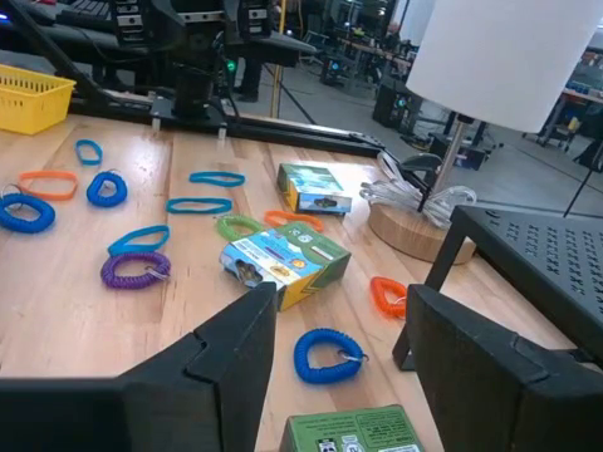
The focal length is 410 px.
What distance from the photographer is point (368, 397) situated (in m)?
0.281

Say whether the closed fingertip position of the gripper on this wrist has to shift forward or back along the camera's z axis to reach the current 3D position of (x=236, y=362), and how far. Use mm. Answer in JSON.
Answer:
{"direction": "back", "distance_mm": 42}

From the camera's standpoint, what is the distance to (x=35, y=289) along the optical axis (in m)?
0.300

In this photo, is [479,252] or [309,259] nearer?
[309,259]

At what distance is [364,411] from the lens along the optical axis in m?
0.233

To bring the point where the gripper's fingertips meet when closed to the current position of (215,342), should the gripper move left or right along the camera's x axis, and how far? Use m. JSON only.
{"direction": "left", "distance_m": 0.028}

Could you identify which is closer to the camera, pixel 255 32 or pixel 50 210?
pixel 50 210

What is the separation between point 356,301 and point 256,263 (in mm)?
101

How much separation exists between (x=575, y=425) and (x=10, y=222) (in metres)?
0.417

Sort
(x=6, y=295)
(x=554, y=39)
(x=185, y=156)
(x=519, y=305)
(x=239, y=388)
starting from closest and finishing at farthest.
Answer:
(x=239, y=388)
(x=6, y=295)
(x=554, y=39)
(x=519, y=305)
(x=185, y=156)

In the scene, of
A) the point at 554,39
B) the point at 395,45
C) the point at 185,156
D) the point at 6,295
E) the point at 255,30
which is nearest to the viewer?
the point at 6,295

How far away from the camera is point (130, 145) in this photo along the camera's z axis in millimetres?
584

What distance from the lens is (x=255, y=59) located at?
108.4 cm

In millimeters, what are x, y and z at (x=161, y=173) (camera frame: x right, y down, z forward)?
(-179, -67, 524)

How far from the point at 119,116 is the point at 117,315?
1.524 feet

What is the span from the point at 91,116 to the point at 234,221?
36.6 cm

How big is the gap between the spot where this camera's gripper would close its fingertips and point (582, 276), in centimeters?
15.9

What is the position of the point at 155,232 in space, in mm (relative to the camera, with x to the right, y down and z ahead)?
(-143, 7, 402)

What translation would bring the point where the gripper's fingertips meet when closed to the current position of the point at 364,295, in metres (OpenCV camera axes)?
(0.048, 0.048, 0.281)

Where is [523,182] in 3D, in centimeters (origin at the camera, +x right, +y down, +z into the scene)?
(220.9, -43.1, 397.8)

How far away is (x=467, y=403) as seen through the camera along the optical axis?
0.240ft

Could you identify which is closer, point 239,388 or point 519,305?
point 239,388

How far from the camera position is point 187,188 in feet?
1.646

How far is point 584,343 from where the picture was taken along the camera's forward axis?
17.2 cm

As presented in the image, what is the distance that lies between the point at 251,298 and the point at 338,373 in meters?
0.213

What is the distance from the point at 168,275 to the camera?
0.348 metres

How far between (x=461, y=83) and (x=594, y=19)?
126 millimetres
